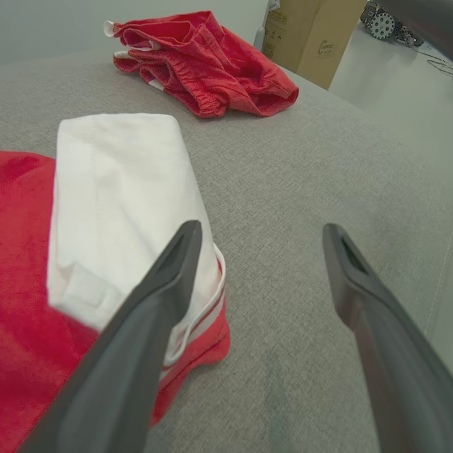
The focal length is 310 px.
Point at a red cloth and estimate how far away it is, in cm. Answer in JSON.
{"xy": [206, 67], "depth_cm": 28.1}
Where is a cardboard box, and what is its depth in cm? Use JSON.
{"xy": [310, 26], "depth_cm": 98.8}
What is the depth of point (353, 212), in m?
0.27
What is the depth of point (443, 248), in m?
0.27
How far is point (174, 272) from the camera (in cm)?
8.6
